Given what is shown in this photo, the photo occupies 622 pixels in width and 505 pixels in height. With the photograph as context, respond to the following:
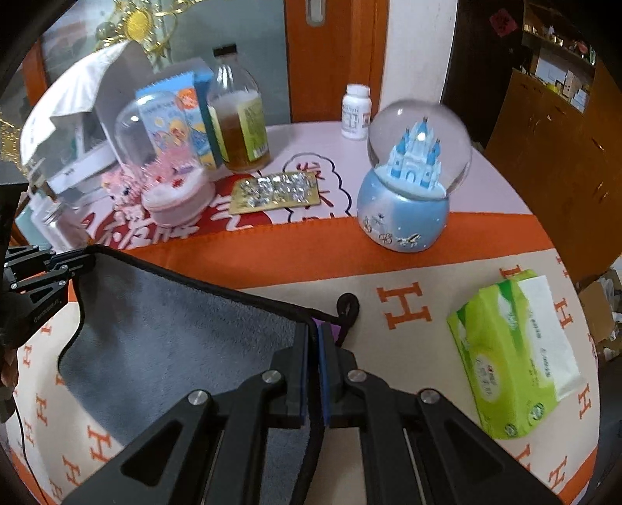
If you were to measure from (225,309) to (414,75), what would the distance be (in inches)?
22.29

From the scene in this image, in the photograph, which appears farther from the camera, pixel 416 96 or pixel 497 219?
pixel 416 96

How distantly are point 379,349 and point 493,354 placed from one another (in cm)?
10.0

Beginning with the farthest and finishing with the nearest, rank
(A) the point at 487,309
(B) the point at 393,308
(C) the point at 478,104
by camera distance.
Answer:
(C) the point at 478,104, (B) the point at 393,308, (A) the point at 487,309

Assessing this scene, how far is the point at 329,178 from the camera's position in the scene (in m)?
0.324

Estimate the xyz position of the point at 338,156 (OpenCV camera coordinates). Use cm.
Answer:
(4.2, -17.9, 35.8)

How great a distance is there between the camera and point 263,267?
242 millimetres

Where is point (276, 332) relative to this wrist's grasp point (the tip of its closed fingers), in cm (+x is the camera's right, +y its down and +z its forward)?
(-3.0, 1.7, 6.0)

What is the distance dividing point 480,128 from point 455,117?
283.4cm

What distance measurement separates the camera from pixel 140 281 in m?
0.222

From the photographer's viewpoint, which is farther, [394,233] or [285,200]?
[285,200]

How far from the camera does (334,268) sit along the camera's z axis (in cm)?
24.0

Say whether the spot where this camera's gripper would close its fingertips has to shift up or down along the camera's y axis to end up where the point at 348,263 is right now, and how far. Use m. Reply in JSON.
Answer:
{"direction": "up", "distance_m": 0.039}

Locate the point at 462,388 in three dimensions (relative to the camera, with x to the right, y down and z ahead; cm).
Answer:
(13.9, 11.3, 16.6)

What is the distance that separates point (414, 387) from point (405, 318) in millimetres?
66

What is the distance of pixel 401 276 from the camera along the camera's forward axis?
234 mm

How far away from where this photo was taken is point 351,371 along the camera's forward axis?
0.283 feet

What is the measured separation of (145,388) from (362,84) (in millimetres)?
596

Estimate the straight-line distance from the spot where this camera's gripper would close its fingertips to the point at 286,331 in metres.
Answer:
0.065

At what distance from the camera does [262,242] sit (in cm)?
26.0

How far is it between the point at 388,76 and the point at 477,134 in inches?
101.74

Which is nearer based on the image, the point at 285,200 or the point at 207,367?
the point at 207,367

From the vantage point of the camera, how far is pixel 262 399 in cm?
7.1

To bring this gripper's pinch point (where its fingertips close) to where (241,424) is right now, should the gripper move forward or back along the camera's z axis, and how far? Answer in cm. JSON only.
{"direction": "back", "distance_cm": 7.1}

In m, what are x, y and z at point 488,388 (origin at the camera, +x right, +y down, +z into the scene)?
(0.146, 0.101, 0.137)

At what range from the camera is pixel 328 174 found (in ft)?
1.084

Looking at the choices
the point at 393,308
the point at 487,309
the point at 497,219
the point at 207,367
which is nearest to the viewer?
the point at 487,309
